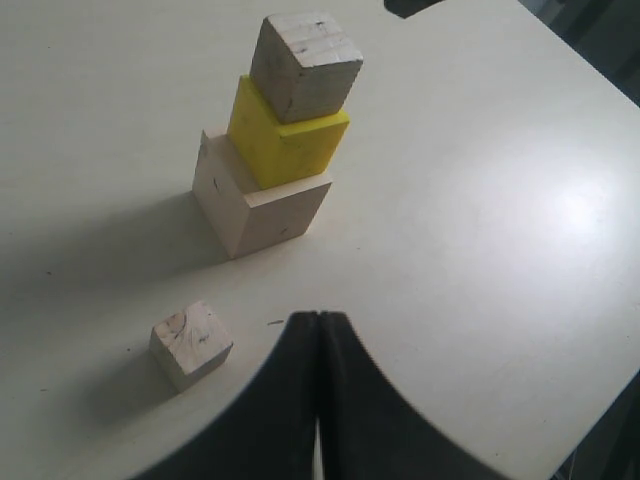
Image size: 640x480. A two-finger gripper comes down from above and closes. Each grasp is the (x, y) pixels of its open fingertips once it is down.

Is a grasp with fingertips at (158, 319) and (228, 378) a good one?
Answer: Yes

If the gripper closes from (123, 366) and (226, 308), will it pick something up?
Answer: Yes

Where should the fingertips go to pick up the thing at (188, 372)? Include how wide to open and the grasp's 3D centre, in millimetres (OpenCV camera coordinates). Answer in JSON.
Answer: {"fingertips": [[133, 358], [238, 339]], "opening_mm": 73, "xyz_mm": [-93, 94, 355]}

